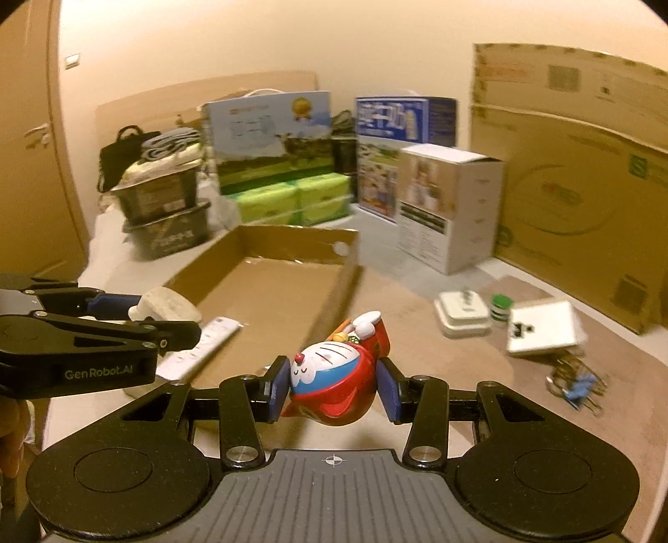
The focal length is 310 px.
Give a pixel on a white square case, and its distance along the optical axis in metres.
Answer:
[461,318], 0.343 metres

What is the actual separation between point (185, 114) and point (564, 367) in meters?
1.671

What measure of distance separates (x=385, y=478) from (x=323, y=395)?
7.1cm

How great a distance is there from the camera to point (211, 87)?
4.379 ft

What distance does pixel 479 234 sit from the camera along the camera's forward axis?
469mm

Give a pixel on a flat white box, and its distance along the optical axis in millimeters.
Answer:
(545, 328), 313 millimeters

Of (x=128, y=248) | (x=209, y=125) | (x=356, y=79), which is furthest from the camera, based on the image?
(x=356, y=79)

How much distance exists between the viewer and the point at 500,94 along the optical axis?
386 millimetres

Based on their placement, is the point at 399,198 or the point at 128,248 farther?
the point at 128,248

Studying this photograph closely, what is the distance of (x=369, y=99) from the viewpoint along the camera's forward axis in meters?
0.577

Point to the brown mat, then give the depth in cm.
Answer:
(439, 355), 33.2 cm

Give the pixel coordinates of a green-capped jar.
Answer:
(501, 309)

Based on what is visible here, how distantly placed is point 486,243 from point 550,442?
0.503 metres

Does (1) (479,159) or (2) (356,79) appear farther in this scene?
(2) (356,79)

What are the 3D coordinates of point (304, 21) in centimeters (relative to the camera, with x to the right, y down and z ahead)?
(-17.7, -166.8, 141.1)

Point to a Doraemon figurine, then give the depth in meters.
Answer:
(334, 386), 0.121 meters

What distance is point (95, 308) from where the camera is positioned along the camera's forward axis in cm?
16.9

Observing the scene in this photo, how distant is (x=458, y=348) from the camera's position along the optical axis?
1.110 feet

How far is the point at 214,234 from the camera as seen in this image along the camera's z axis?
2.194 feet

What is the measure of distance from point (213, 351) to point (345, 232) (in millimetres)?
262

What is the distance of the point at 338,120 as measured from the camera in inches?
59.49

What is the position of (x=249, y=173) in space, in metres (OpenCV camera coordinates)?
(-0.173, -0.239, 0.600)
